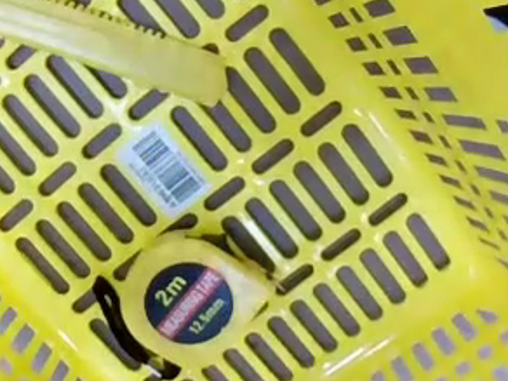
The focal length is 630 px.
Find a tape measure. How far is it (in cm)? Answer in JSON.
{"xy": [192, 296], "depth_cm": 27.8}
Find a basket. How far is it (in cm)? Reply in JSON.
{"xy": [477, 166], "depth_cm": 21.8}
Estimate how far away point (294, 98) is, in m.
0.274
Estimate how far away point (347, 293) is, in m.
0.302
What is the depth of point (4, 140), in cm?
28.0
